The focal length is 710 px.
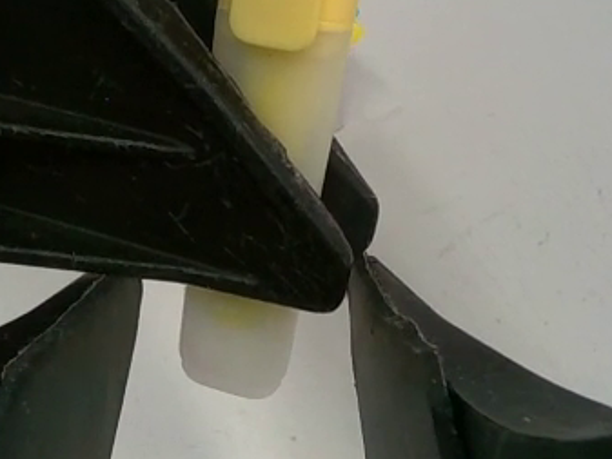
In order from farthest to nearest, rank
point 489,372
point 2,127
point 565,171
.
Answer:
1. point 565,171
2. point 2,127
3. point 489,372

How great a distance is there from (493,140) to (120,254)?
0.415 meters

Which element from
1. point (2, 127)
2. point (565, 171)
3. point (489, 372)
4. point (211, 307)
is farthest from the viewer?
point (565, 171)

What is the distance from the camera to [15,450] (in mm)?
77

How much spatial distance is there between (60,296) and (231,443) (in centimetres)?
29.1

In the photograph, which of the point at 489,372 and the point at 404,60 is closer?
the point at 489,372

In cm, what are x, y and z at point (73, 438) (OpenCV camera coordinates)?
(-3.3, 2.9, 10.0)

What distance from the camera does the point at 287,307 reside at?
0.418 ft

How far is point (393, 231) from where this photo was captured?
46.2 centimetres

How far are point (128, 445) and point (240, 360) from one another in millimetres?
276

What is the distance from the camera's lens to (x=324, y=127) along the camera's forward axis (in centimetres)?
12.3

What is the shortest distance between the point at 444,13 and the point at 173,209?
0.506m

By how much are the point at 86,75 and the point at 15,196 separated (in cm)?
2.8

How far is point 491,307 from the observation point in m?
0.429

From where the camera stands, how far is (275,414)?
15.64 inches

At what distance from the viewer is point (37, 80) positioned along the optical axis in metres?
0.116

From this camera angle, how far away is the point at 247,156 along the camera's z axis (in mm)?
115

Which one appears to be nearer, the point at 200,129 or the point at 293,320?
the point at 200,129

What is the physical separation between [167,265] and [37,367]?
4.1cm

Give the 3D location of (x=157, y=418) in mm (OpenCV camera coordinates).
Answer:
(-83, 105, 398)

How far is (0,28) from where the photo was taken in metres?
0.112

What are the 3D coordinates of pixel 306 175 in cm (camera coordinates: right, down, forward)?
(0.0, -1.0, 12.4)

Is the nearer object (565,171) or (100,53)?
(100,53)
